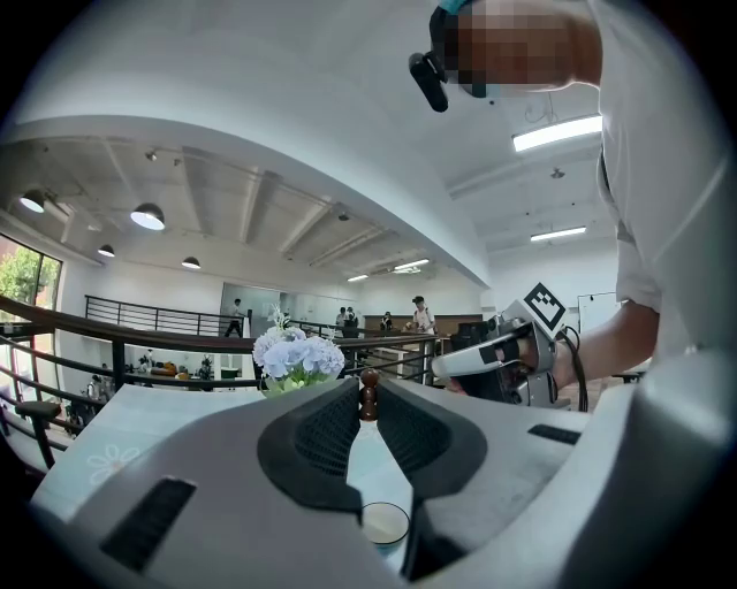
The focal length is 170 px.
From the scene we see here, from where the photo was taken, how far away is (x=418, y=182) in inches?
81.82

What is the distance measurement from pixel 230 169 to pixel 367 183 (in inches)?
114.25

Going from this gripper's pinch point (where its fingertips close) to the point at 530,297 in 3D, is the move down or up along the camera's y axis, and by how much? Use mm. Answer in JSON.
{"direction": "up", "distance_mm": 49}

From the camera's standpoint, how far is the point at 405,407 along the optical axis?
7.8 centimetres

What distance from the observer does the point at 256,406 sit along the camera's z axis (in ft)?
0.20

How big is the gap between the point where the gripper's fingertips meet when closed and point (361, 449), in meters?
0.50

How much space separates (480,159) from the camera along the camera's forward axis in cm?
200.6

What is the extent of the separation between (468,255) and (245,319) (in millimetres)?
6120

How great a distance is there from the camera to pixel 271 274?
5348 millimetres

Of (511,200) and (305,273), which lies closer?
(511,200)

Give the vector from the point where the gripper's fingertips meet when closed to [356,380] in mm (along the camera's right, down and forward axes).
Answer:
(-15, 3, -3)

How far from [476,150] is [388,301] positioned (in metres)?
4.78

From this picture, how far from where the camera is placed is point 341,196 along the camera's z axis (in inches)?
53.92

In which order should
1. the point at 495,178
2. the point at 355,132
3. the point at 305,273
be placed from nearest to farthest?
the point at 355,132, the point at 495,178, the point at 305,273

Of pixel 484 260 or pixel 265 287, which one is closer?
pixel 484 260

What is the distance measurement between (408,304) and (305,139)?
5.04 meters

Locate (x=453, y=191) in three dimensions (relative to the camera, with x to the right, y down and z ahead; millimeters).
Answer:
(1528, -1836, 2665)

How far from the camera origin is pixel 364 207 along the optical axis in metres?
1.53

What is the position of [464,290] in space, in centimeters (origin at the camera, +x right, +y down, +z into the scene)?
(274.4, -9.7, 455.0)

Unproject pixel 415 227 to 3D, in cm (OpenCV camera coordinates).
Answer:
(53.2, -75.0, 184.1)

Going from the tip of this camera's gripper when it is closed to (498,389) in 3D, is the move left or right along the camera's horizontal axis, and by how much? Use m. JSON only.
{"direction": "right", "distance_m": 0.163}

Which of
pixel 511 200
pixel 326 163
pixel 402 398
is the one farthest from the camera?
pixel 511 200

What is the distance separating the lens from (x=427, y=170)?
7.513 feet

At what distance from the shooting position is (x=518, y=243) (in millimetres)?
3695

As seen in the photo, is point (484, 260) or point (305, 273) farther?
point (305, 273)

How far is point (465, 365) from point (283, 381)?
232 mm

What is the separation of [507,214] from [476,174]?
1447 millimetres
